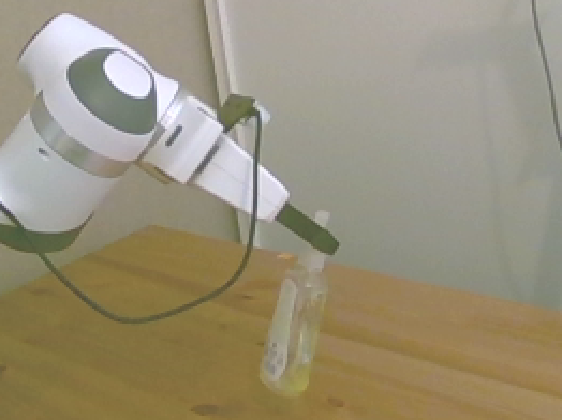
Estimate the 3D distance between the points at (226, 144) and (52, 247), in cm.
17.0
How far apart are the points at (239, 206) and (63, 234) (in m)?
0.150
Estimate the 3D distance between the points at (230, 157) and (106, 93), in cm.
12.7
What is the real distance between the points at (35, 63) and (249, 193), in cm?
21.7
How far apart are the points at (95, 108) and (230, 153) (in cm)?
13.0
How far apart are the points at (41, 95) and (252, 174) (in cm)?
18.8
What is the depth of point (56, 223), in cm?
69.6
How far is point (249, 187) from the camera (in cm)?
73.1
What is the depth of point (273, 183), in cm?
73.5
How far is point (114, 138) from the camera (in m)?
0.673
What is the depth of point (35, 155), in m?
0.676
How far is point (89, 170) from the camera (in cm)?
68.0
